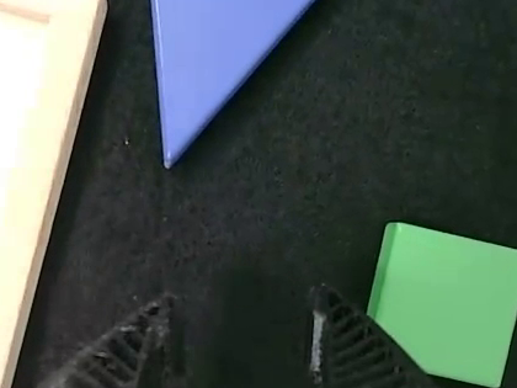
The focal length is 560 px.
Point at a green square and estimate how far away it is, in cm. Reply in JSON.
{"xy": [448, 303], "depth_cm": 14.0}
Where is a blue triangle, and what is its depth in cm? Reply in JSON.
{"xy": [216, 31], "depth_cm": 13.6}
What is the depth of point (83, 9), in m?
0.14
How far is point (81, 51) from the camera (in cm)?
13.9
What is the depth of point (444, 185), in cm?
14.8
